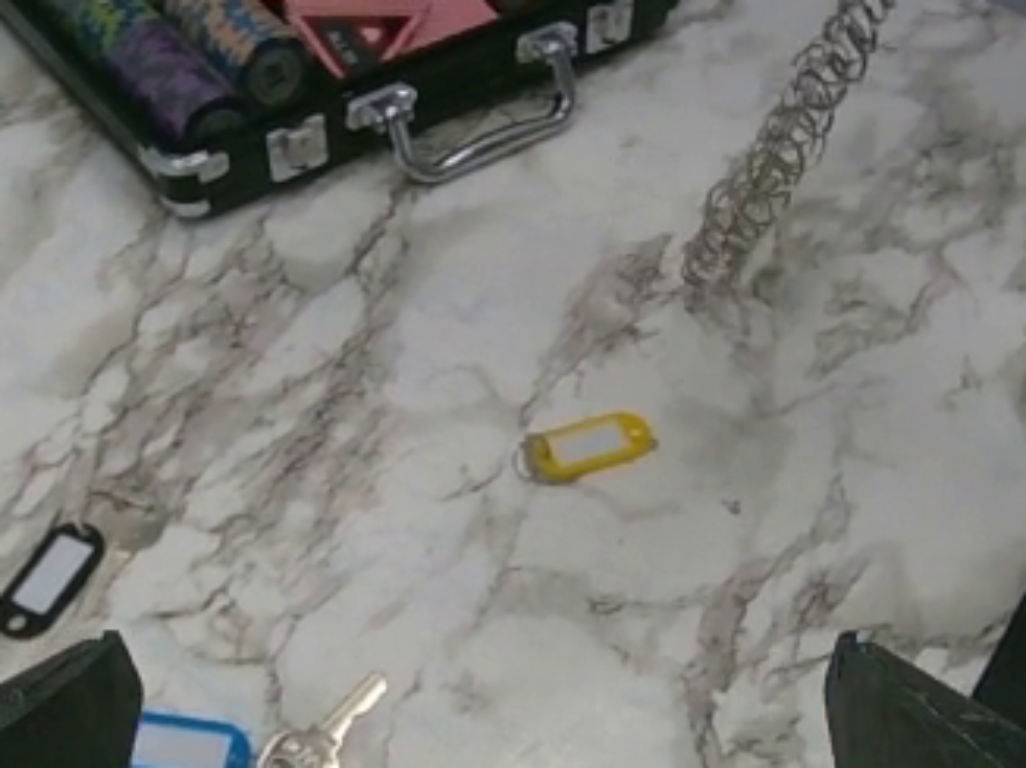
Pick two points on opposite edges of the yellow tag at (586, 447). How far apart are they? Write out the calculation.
True span ~ 5.3 cm
Edge pixels: (526, 465), (650, 430)
Span in the image = sqrt((650 - 526)**2 + (465 - 430)**2) = 129 px
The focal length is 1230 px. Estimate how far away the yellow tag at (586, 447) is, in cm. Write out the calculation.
Distance from the camera = focal length * true span / span in the image = 1230 * 5.3 / 129 = 50.5 cm
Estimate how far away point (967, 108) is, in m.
0.639
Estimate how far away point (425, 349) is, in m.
0.506
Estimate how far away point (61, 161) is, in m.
0.557
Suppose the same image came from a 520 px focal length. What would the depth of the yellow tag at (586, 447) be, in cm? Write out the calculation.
Distance from the camera = focal length * true span / span in the image = 520 * 5.3 / 129 = 21.4 cm
